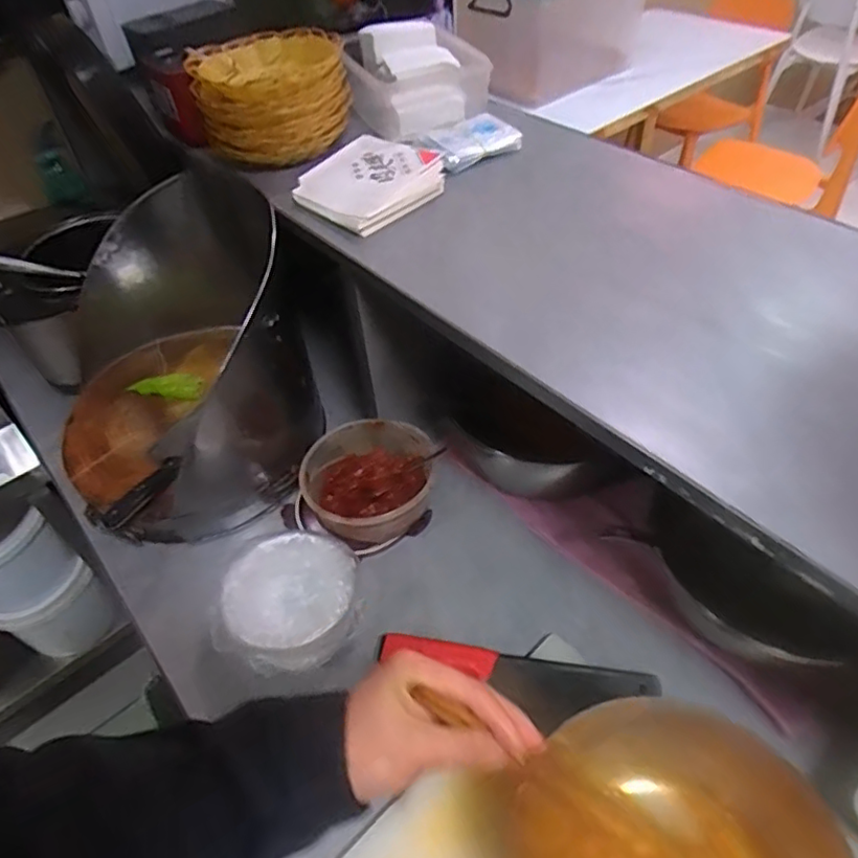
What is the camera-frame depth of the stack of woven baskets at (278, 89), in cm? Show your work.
Edges: (192, 93), (351, 93)
Physical span across the line of sight ≈ 21.7 cm
Span in the image = 351 - 192 = 159 px
Focal length ≈ 640 px
Depth = focal length · physical span / span in the image = 640 · 21.7 / 159 = 87.3 cm
